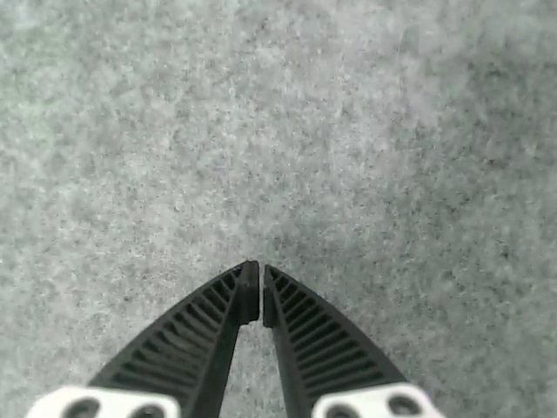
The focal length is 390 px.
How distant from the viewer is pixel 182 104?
0.143 m

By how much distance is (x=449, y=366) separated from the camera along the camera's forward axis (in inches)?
5.18

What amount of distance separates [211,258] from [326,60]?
0.082m

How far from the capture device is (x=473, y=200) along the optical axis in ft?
0.447

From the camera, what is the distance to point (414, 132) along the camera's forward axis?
139 millimetres

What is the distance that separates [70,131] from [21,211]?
34mm

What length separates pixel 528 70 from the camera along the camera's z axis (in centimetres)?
13.9

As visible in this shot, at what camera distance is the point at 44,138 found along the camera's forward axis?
0.144m

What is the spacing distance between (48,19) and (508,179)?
178mm

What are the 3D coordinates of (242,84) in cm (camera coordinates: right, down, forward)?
(-1.6, -4.5, 14.3)

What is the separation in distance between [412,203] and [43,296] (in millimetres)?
133

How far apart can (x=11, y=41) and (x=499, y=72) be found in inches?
7.11

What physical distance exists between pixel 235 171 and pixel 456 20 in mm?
96

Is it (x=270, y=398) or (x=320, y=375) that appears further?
(x=270, y=398)

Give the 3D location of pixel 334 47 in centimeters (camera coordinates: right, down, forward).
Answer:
(1.7, -5.9, 14.3)

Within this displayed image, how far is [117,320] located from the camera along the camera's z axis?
0.137 m

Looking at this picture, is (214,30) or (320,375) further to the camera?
(214,30)

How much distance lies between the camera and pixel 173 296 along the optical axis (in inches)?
5.40

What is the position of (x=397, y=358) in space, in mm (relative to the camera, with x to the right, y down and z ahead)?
(37, 50, 132)

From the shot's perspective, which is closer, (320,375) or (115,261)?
(320,375)

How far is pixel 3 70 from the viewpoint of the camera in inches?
5.78
